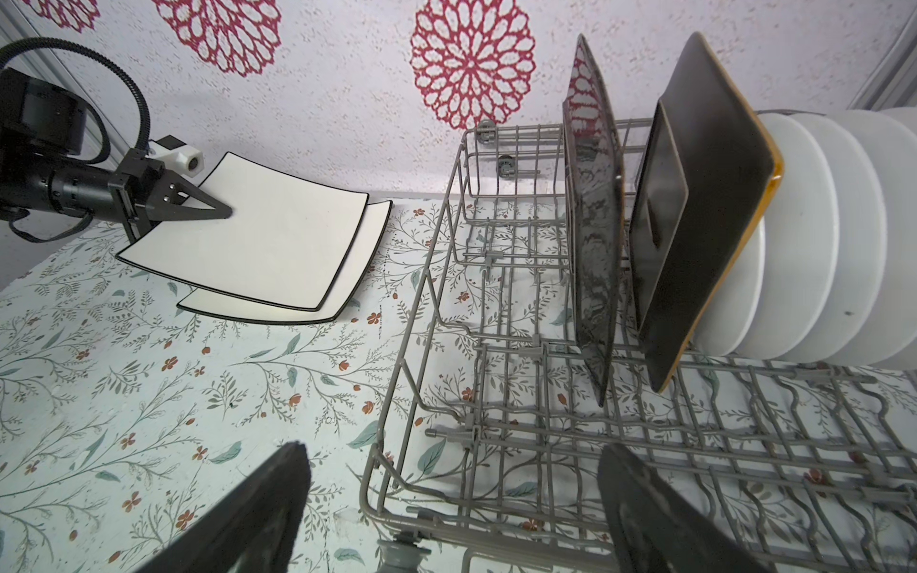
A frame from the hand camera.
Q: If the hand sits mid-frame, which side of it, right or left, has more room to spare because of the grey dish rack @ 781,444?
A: Left.
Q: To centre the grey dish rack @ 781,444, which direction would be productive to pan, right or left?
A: Right.
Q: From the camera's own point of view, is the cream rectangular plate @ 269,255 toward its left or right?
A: Left.
